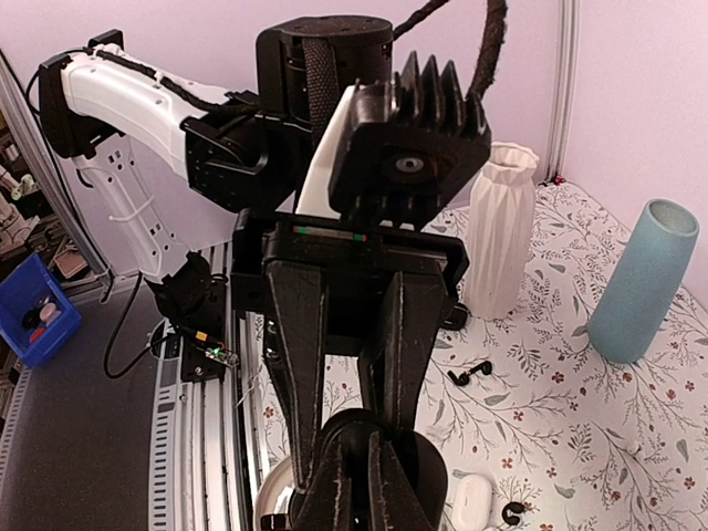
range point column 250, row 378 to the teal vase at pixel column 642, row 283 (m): 0.511
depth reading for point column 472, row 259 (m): 0.456
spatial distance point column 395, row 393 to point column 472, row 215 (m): 0.346
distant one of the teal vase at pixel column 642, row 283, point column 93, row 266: point column 93, row 266
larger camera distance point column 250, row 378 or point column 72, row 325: point column 72, row 325
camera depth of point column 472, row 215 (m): 0.429
